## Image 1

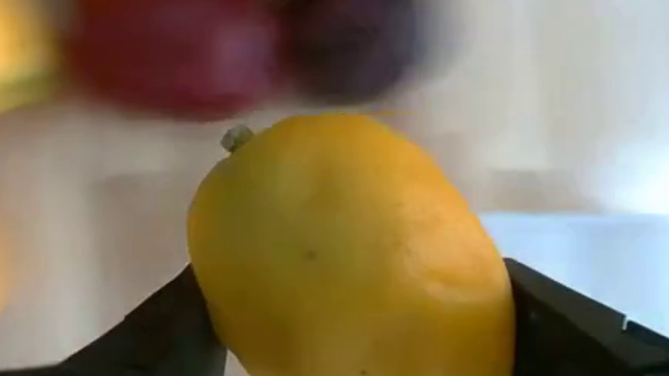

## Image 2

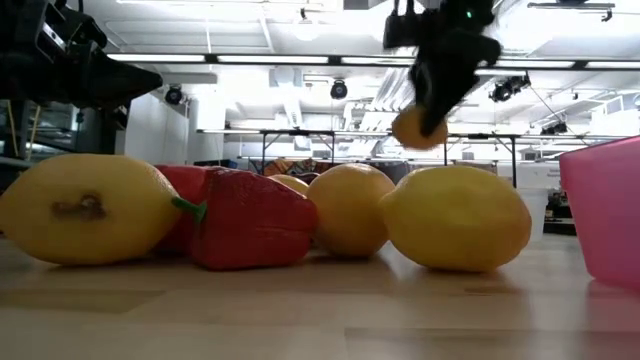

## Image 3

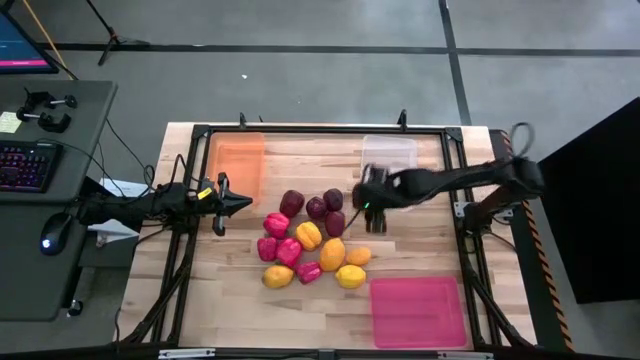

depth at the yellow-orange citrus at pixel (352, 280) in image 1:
8 centimeters
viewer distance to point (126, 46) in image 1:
18 centimeters
